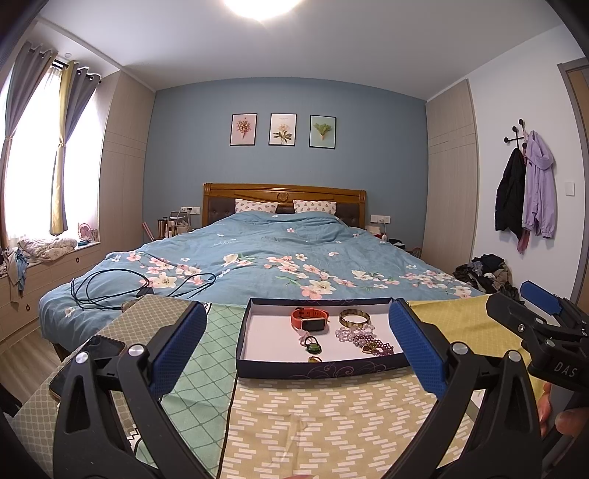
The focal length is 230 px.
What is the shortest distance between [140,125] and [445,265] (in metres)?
3.97

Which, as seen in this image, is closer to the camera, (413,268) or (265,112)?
(413,268)

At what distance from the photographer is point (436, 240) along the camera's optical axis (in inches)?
90.31

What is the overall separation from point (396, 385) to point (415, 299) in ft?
1.72

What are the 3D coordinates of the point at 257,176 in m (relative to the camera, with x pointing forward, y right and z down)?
(2.437, -0.434, -0.674)

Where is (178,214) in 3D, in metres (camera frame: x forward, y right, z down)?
(2.446, -1.420, -0.272)

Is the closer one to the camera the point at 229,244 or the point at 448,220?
the point at 229,244

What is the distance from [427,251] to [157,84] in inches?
160.73

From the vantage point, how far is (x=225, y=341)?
0.32 m

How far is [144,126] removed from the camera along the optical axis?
2156 mm

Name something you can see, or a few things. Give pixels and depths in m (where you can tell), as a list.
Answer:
- gold bangle [354, 316]
- floral blue duvet [276, 258]
- shallow dark blue tray [316, 368]: 0.247 m
- phone [104, 347]
- orange smartwatch [311, 320]: 0.362 m
- green-stone ring [314, 346]

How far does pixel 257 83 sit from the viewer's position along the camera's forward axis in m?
2.25

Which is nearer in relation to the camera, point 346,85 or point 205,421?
point 205,421

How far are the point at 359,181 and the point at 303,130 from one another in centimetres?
84.7

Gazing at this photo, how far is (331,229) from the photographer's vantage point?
1.96 metres

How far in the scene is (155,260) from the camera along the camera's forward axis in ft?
3.07

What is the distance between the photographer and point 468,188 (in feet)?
5.67

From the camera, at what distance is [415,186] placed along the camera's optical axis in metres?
2.48
